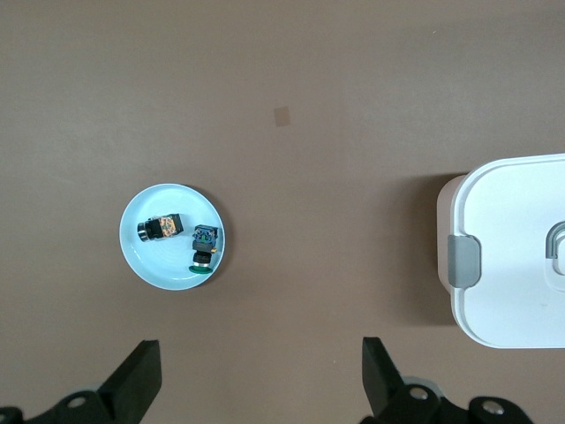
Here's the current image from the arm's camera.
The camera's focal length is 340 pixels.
Q1. Quick one: the blue-topped switch relative to the gripper fingertips, in millimeters, axes x forward, y right, z down?
A1. (400, -123, -14)

